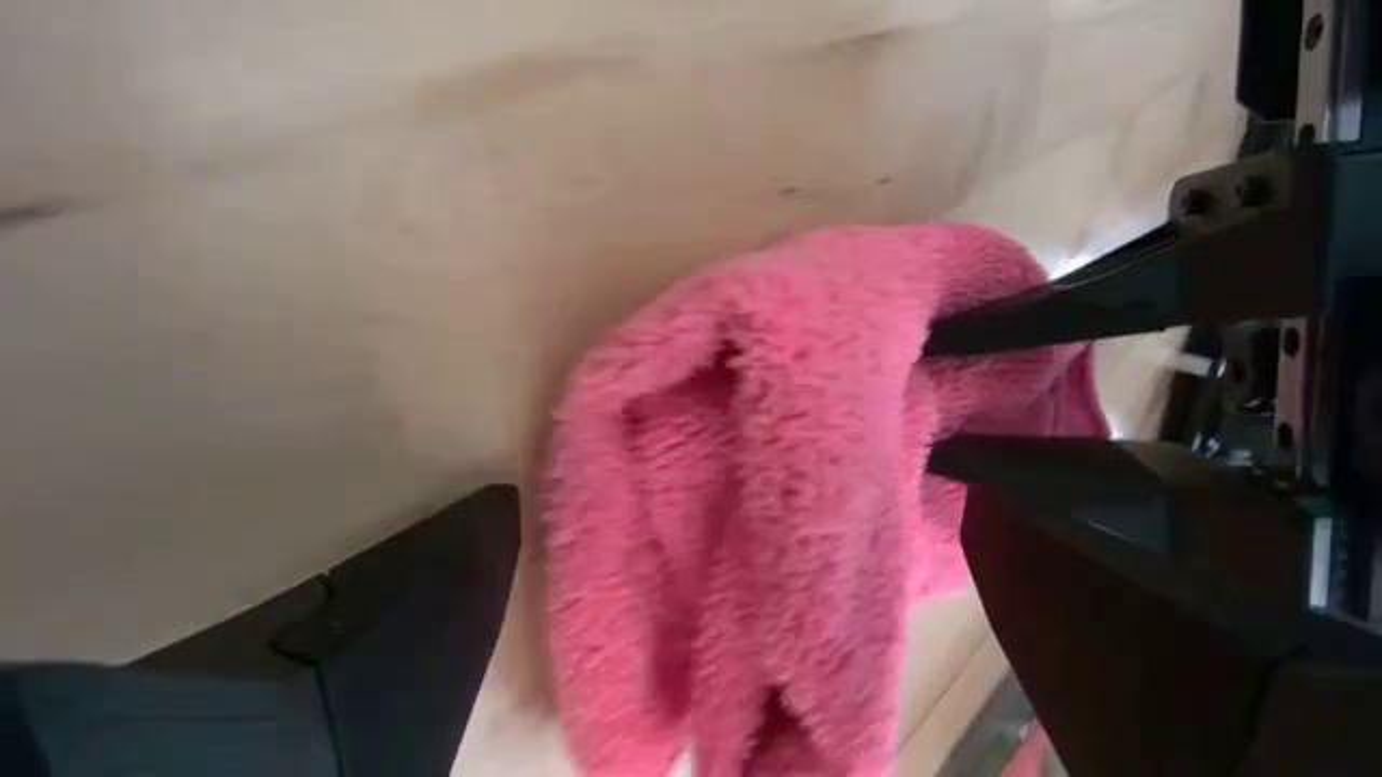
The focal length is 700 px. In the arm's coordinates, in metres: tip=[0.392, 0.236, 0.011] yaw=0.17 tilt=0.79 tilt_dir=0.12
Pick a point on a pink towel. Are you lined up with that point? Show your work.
Pink towel: at (735, 497)
Going straight down, the gripper lands at: (755, 510)
Gap right in the image ≈ 0.000 m
Gap up in the image ≈ 0.000 m
Image right, in the arm's axes = (cos(yaw), sin(yaw)) = (cos(0.17), sin(0.17)) = (0.986, 0.169)
Image up, in the arm's axes = (-sin(yaw), cos(yaw)) = (-0.169, 0.986)
Move = gap right · image right + gap up · image up = 0.000 · (0.986, 0.169) + 0.000 · (-0.169, 0.986) = (0.000, 0.000) m
Goal = tip + move = (0.392, 0.236) + (0.000, 0.000) = (0.392, 0.236) m
Distance to move = √(0.000² + 0.000²) = 0.000 m
Lined up (within 0.02 m)? 0.000 < 0.02, so yes
